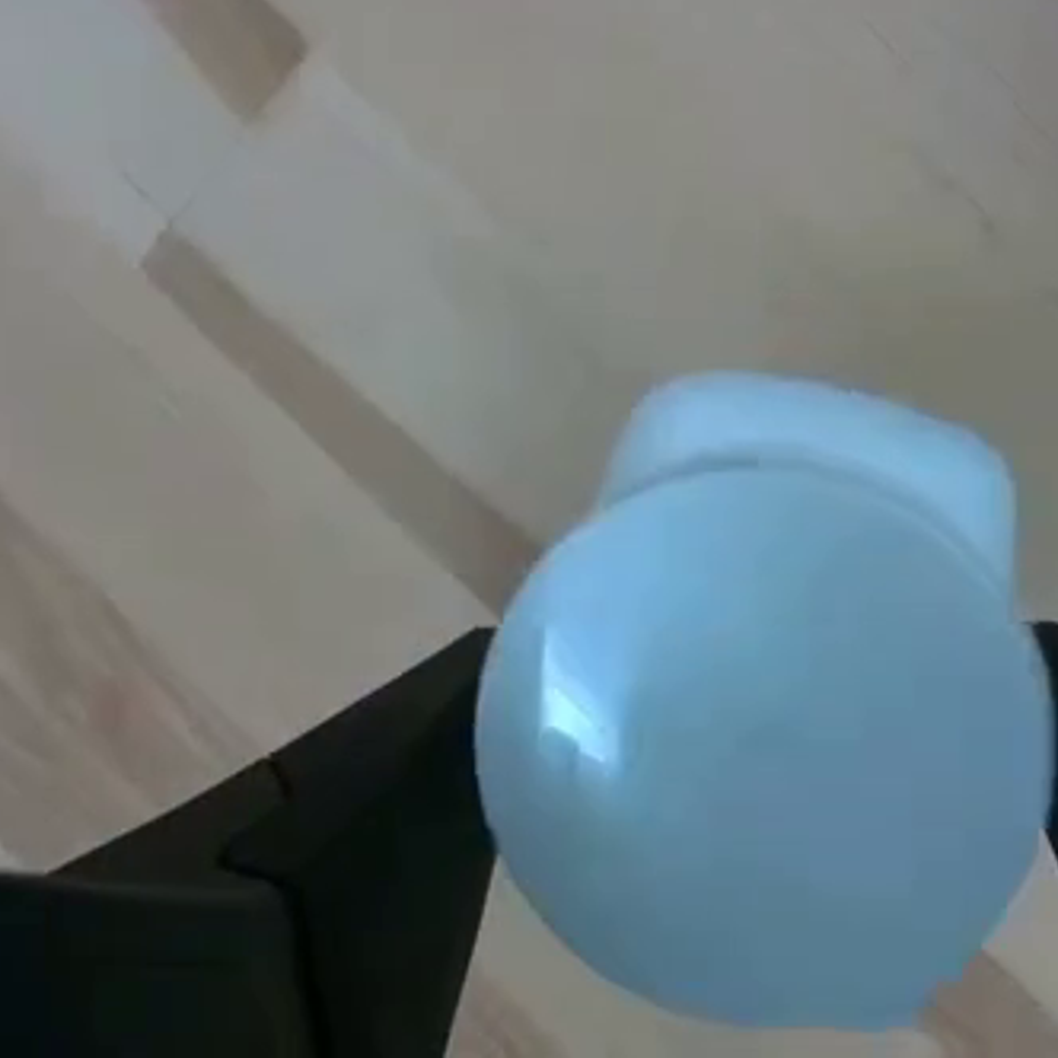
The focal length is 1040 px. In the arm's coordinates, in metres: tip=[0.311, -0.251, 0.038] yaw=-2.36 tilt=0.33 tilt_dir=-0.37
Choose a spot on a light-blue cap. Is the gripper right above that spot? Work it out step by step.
Light-blue cap: pixel (772, 744)
Where the gripper would land: (762, 675)
Gap right in the image ~ 0.004 m
Gap up in the image ~ 0.004 m
Image right, in the arm's axes = (cos(yaw), sin(yaw)) = (cos(-2.36), sin(-2.36)) = (-0.710, -0.704)
Image up, in the arm's axes = (-sin(yaw), cos(yaw)) = (0.704, -0.710)
Move = gap right * image right + gap up * image up = 0.004 * (-0.710, -0.704) + 0.004 * (0.704, -0.710) = (0.000, -0.006) m
New position = tip + move = (0.311, -0.251) + (0.000, -0.006) = (0.311, -0.257) m
Distance to move = sqrt(0.000**2 + (-0.006)**2) = 0.006 m
Lined up (within 0.02 m)? 0.006 < 0.02, so yes
